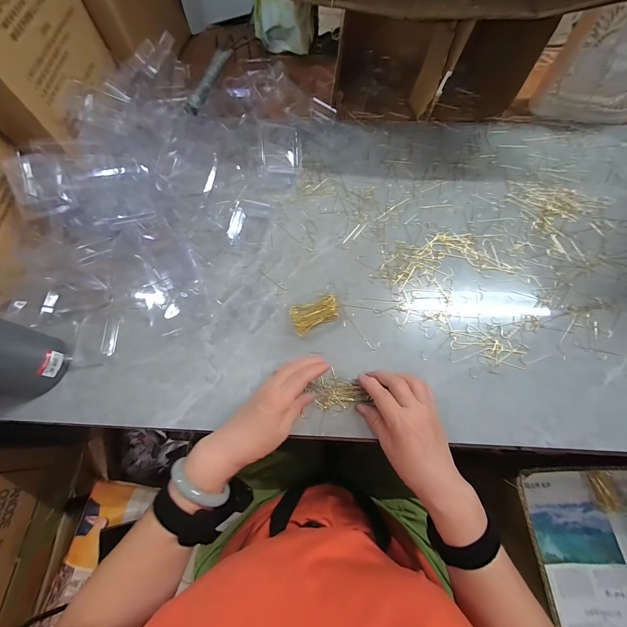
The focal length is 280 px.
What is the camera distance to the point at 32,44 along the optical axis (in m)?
0.407

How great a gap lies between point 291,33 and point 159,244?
604 mm

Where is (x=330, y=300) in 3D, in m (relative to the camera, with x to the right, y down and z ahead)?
(0.025, -0.019, 0.406)

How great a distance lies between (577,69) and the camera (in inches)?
21.62

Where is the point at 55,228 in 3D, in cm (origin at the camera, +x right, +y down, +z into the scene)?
(-39.2, -12.9, 43.0)

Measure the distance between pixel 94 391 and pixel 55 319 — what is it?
0.436 ft

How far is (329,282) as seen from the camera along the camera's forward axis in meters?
0.440

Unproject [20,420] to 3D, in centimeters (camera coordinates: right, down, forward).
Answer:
(-38.4, 14.0, 37.1)

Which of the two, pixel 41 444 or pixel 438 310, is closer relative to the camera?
pixel 438 310

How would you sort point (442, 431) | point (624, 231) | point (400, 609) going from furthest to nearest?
point (624, 231) > point (442, 431) > point (400, 609)

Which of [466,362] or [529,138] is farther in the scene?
[529,138]

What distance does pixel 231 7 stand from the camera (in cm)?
73.8

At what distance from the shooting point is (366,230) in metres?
0.479

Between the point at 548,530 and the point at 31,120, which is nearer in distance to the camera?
the point at 31,120

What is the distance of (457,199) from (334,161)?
0.235 meters

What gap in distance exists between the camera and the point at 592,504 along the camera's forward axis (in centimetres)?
56.4

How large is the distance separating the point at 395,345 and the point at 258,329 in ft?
0.648

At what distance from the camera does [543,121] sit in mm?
600

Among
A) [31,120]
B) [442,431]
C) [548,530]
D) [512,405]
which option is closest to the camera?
[442,431]

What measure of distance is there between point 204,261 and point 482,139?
1.944ft

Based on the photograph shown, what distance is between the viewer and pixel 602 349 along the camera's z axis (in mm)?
400

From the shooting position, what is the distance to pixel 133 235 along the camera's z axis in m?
0.439

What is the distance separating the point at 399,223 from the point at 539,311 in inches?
9.80
